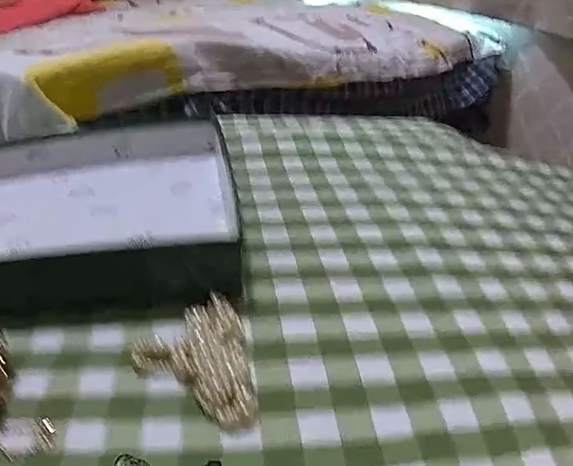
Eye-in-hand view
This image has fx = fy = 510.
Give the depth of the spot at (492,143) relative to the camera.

1.672 meters

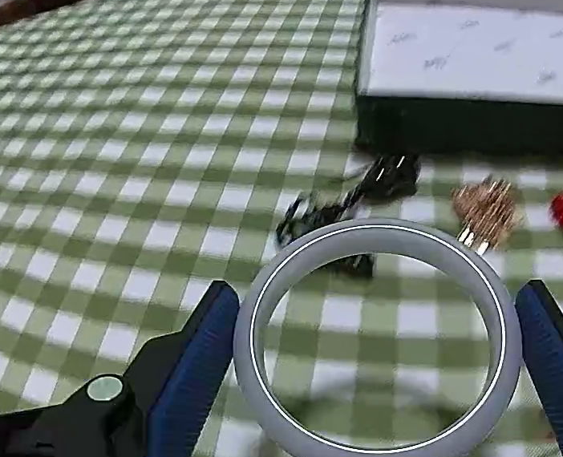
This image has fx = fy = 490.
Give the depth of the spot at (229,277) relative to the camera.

0.209 meters

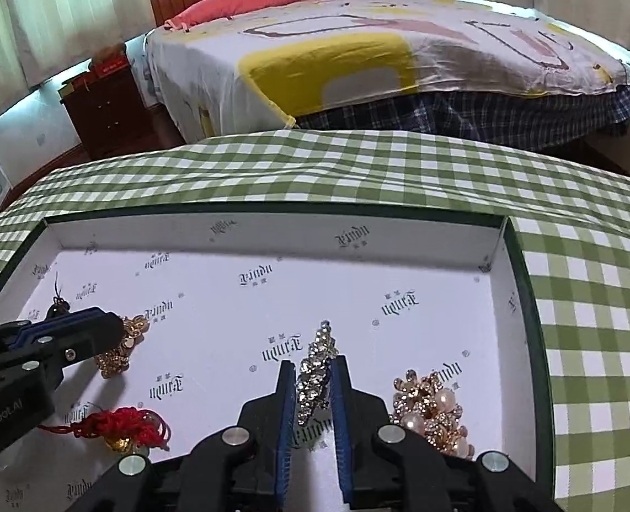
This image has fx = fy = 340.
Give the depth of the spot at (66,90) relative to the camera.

1.389 meters

